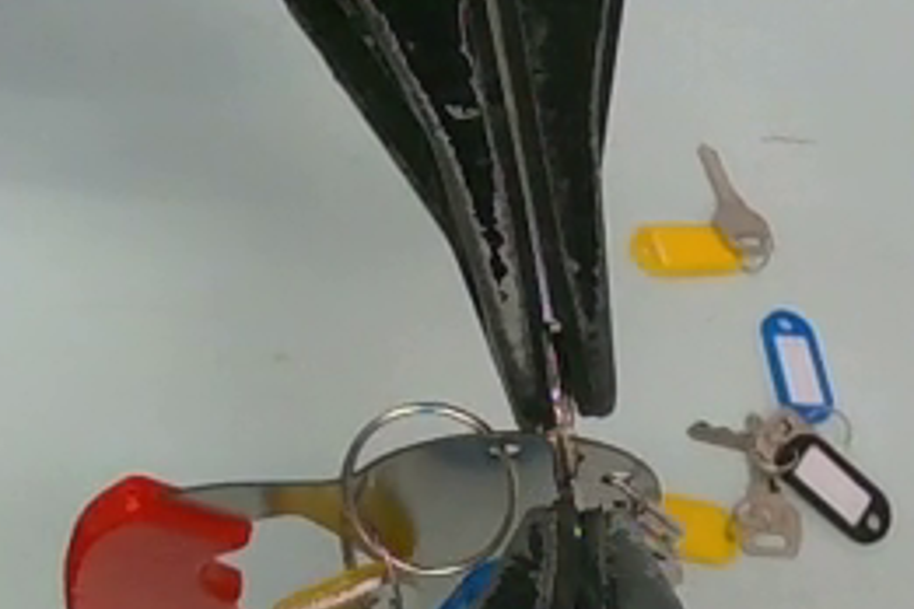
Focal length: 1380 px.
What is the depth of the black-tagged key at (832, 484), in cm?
50.3
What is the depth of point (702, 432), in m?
0.481
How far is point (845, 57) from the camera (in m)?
0.606
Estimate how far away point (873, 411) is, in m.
0.515
